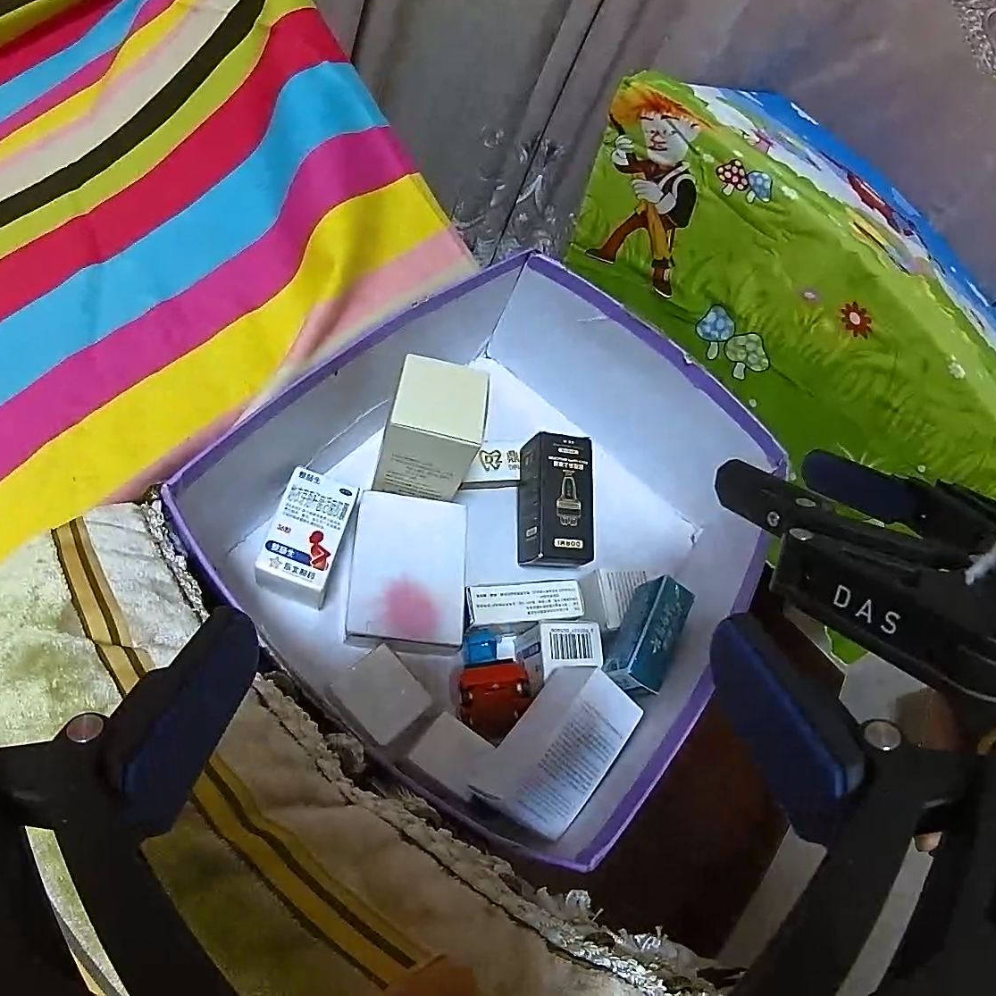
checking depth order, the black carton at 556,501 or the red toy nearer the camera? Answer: The red toy.
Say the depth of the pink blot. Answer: ~30.1 cm.
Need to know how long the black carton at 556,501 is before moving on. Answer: ~8.5 cm.
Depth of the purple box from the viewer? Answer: ~26.2 cm.
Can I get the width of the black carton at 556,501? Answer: ~5.1 cm.
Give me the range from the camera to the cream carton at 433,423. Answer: ~28.5 cm.
